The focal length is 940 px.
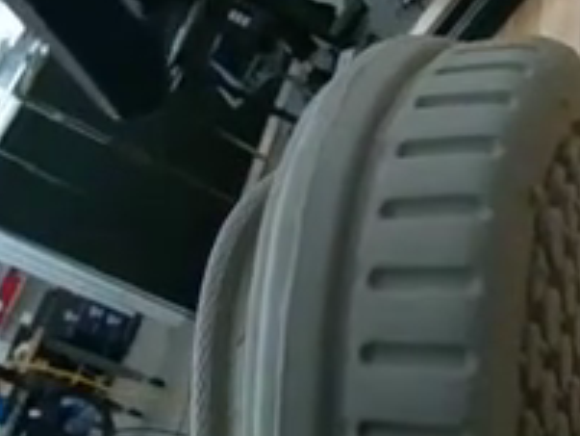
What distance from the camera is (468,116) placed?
0.074 meters

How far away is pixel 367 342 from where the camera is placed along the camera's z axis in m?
0.061

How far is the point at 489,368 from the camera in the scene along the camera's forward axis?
0.058 m

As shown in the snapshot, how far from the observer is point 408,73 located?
0.263 feet

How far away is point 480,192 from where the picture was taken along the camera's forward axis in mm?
66

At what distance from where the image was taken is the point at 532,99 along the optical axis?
7.6 cm

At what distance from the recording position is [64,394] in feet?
11.102

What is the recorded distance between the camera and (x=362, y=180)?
2.74 inches

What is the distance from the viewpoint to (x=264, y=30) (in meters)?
4.976
